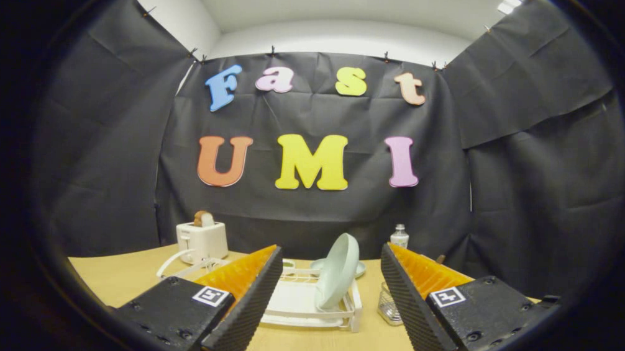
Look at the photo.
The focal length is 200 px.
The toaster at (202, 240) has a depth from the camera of 0.544 meters.
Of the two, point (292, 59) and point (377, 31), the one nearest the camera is point (292, 59).
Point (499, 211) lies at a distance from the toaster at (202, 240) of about 1.266 meters.
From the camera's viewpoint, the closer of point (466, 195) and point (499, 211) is point (499, 211).
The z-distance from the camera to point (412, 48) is 1.234 meters.
